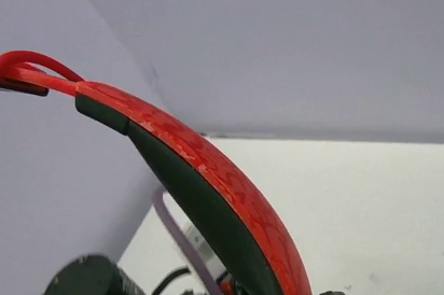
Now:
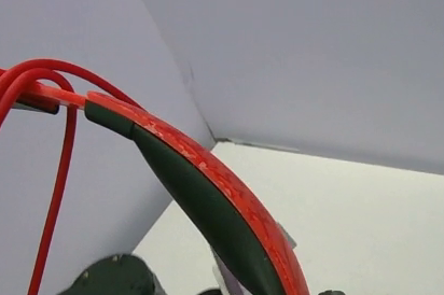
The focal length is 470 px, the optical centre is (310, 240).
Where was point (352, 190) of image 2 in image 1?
[330, 170]
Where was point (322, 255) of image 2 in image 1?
[306, 240]
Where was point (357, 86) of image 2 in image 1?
[319, 64]
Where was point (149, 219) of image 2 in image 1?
[134, 224]
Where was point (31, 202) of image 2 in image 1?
[10, 225]
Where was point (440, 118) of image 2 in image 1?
[407, 86]
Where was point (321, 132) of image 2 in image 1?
[293, 116]
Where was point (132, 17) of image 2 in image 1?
[85, 24]
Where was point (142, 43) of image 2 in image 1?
[100, 49]
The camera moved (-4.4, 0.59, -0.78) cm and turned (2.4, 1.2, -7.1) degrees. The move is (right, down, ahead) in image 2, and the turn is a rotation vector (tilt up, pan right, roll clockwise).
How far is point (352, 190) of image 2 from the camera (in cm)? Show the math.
Match in image 1: (330, 170)
Lens distortion: small
Without the rotation = (330, 170) rotated by (-2.4, -1.2, 7.1) degrees = (327, 192)
Shift in x = 327 − 352 = -25 px
Pixels from centre = 327 − 310 = 17 px
Depth = (focal length × move right − pixels from centre × move ahead) / shift = (470 × (-4.4) − 17 × (-0.78)) / (-25) = (-2068 − (-13.26)) / (-25) = -2054.74 / (-25) = 82.2 cm
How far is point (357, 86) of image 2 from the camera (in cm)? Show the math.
Match in image 1: (319, 64)
Lens distortion: small
Without the rotation = (319, 64) rotated by (-2.4, -1.2, 7.1) degrees = (329, 88)
Shift in x = 329 − 357 = -28 px
Pixels from centre = 329 − 310 = 19 px
Depth = (focal length × move right − pixels from centre × move ahead) / shift = (470 × (-4.4) − 19 × (-0.78)) / (-28) = (-2068 − (-14.82)) / (-28) = -2053.18 / (-28) = 73.3 cm
